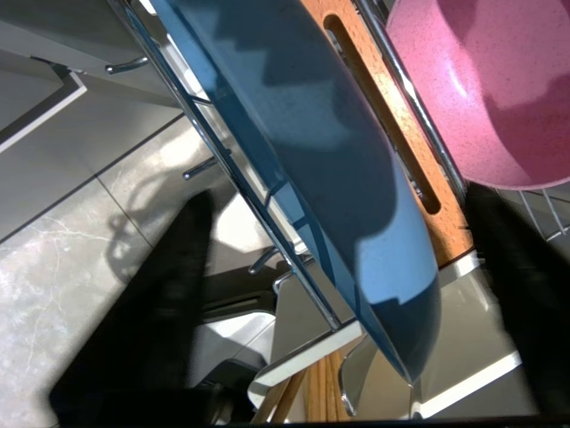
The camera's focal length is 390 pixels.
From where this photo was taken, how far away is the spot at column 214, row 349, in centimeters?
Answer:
58.9 centimeters
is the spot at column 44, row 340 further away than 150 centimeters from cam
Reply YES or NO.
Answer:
NO
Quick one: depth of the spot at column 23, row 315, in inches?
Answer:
34.6 inches
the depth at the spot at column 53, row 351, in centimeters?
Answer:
89.0 centimeters
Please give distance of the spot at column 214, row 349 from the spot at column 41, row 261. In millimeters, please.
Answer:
499 millimeters
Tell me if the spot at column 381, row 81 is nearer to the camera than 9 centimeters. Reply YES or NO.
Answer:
NO
